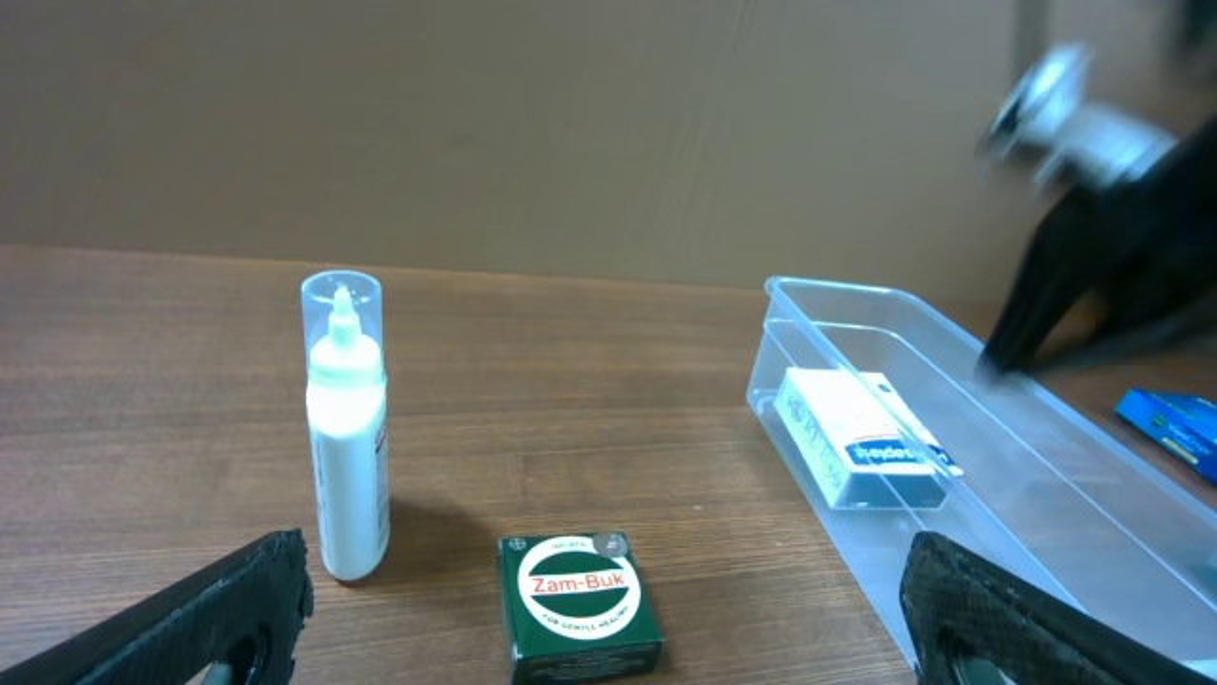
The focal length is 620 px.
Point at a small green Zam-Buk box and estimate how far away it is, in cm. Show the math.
Location: (584, 636)
Endpoints: (504, 614), (648, 600)
Size in the image = √((648 - 504)² + (614 - 600)²) = 145 px
Real size ≈ 6.4 cm
Depth = focal length × real size / size in the image = 620 × 6.4 / 145 = 27.4 cm
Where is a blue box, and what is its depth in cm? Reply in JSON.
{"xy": [1172, 417], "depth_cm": 53.9}
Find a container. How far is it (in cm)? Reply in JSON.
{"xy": [1062, 507], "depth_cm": 35.2}
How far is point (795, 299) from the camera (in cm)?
45.8
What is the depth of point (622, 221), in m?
0.618
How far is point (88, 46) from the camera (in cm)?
44.3
